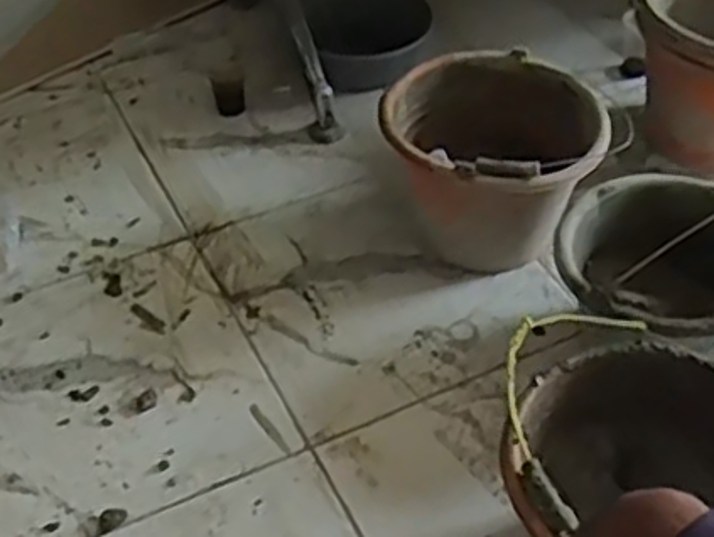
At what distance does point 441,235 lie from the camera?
4.166ft

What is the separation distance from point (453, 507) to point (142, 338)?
0.46 meters

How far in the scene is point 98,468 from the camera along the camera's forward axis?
1.10 m

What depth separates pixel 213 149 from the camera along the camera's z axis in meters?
1.55

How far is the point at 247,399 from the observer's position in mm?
1168

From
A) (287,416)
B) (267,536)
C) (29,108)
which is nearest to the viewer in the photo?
(267,536)

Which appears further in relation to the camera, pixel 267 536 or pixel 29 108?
pixel 29 108

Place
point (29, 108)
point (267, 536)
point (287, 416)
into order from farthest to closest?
point (29, 108) → point (287, 416) → point (267, 536)

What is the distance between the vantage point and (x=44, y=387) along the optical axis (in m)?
1.20

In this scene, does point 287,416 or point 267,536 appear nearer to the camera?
point 267,536

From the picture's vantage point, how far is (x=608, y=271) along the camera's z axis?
1179mm

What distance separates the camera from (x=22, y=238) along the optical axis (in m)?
1.39

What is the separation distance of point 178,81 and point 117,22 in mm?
209

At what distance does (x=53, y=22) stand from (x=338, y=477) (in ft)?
3.47

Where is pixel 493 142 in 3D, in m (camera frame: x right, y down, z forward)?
(0.192, -0.174, 1.366)

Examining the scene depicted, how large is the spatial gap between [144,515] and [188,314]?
11.85 inches

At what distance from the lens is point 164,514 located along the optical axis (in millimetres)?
1059

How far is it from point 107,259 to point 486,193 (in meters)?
0.54

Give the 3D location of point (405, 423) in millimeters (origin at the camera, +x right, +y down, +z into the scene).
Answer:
(58, 183, 1136)

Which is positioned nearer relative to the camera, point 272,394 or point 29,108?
point 272,394

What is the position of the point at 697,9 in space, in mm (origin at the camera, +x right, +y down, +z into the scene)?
(510, -384, 1456)

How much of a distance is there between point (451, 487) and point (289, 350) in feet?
0.93

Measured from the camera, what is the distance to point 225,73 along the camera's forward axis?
158.2 cm
